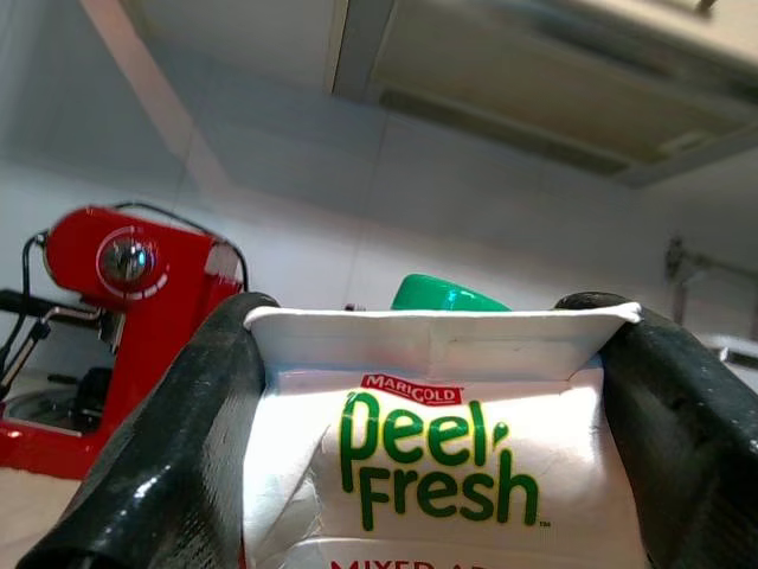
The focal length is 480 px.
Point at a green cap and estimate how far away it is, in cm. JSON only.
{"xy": [451, 299], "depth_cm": 10.2}
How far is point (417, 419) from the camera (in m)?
0.073
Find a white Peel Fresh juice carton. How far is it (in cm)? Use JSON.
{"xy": [422, 439], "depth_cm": 7.2}
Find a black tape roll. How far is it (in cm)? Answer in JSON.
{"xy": [682, 415], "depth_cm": 6.2}
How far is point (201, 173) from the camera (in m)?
0.760
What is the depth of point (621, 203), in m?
0.864
